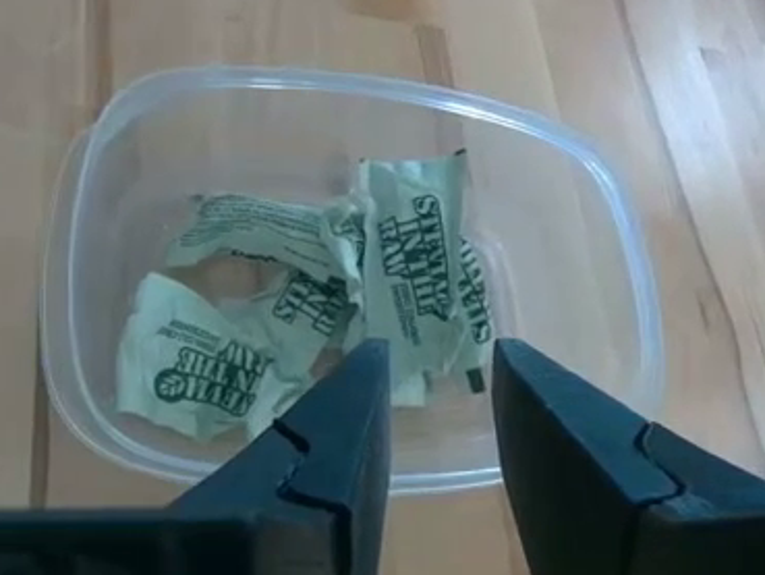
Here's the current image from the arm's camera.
Which way in the image, up or down, should the robot move the pale green sachet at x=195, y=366 to put it at the container at x=264, y=131?
a: up
b: down

a

Does the pale green sachet have a width smaller than 2.4 cm?
a: Yes
b: No

b

Right or left: which way would the pale green sachet need to move to be horizontally centred in the frame?
a: left
b: right

b

